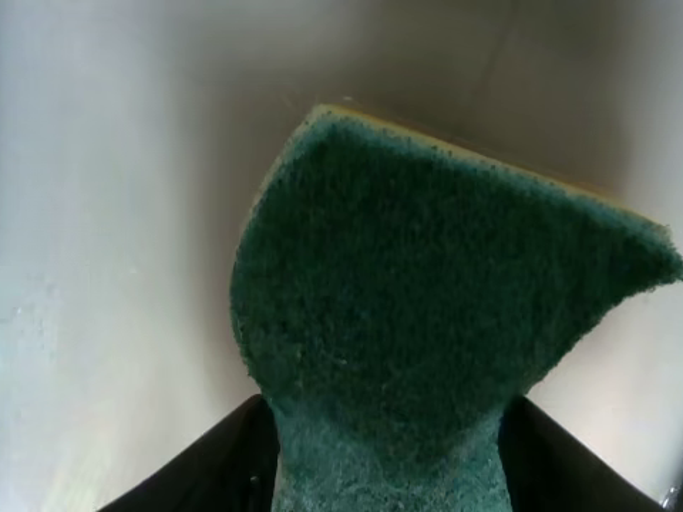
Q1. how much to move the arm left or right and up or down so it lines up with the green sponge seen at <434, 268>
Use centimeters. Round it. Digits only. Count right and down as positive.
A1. 1, -4

